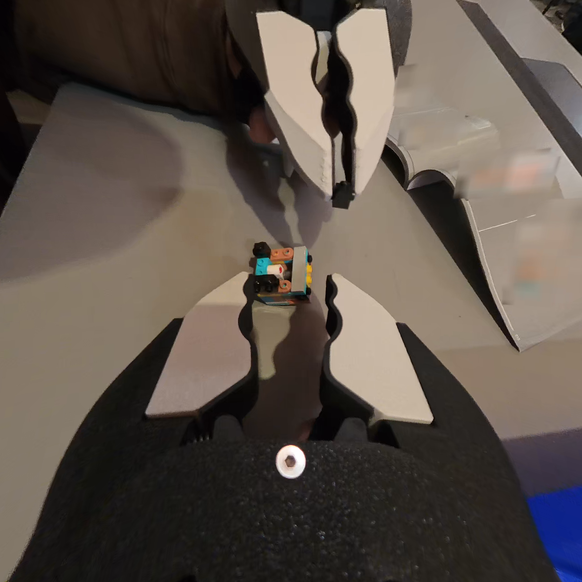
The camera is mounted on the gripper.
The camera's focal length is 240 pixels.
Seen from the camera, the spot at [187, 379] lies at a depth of 7.0 cm.
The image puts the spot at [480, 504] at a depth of 4.8 cm.
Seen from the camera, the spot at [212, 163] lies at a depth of 22.1 cm.
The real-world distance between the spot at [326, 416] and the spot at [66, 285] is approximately 19.0 cm.
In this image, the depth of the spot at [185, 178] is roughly 21.1 cm.
